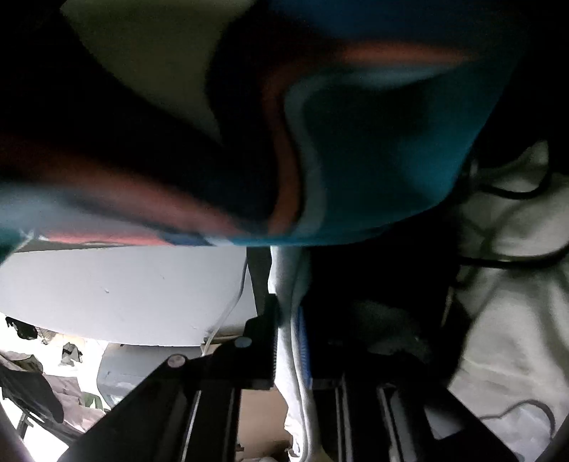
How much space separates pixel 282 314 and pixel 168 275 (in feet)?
1.121

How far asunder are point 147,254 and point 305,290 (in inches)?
14.32

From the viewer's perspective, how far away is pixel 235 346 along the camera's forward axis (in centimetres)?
7.8

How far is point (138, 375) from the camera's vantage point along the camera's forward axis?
0.584 metres

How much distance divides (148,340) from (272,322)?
45.7 centimetres

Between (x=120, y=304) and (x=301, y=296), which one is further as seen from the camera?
(x=120, y=304)

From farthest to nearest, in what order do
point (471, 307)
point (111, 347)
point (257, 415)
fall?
point (111, 347)
point (257, 415)
point (471, 307)

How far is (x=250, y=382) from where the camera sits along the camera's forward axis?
6.4cm

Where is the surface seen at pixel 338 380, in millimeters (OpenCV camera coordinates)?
(19, 51, 61)

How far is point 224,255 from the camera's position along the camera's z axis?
1.289ft

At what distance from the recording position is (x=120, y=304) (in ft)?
1.157

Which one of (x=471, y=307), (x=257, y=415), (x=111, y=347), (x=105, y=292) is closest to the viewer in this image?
(x=471, y=307)

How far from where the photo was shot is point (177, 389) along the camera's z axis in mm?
51

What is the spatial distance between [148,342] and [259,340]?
1.528ft

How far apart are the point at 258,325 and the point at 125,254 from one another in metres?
0.390

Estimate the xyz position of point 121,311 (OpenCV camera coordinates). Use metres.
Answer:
(-0.352, 0.167, 0.355)

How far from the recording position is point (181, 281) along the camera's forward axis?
380mm

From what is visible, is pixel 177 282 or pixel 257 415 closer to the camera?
pixel 177 282

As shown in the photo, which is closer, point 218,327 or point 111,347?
point 218,327

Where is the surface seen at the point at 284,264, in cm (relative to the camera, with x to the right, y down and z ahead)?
(0.0, 1.7, 11.2)

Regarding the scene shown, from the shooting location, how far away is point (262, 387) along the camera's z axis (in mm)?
65

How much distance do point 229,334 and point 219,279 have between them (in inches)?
5.00

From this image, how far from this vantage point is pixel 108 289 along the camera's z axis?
344mm
